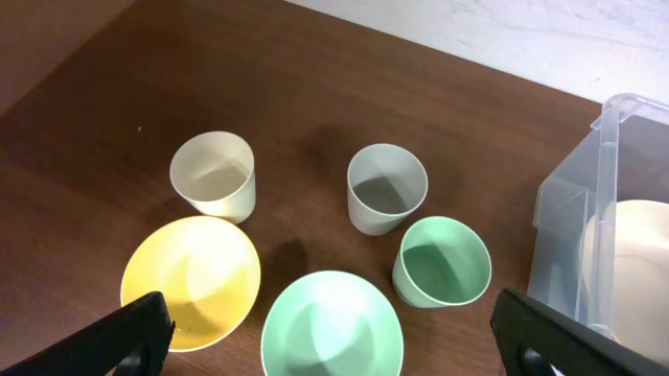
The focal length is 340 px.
<question>is the yellow bowl located at <193, 262> left of the gripper?</question>
<answer>yep</answer>
<question>Which way across the photo must the yellow bowl located at <193, 262> be dragged so that it reaches the container located at <612, 171>? Answer right or left.</question>
<answer>right</answer>
<question>To get to the container located at <612, 171>, what vertical direction in the photo does the yellow bowl located at <193, 262> need to move in?</question>
<answer>up</answer>
